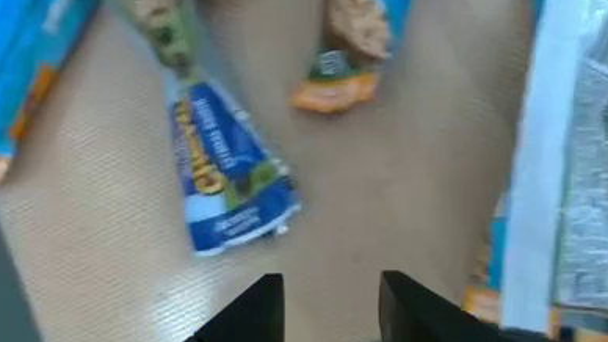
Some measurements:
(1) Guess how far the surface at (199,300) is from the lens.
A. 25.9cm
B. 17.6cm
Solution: B
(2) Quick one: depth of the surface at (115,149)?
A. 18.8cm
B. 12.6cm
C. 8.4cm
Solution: A
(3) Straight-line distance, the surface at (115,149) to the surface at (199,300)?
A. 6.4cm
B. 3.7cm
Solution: A
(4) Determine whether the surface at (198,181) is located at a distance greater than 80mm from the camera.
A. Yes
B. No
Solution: A
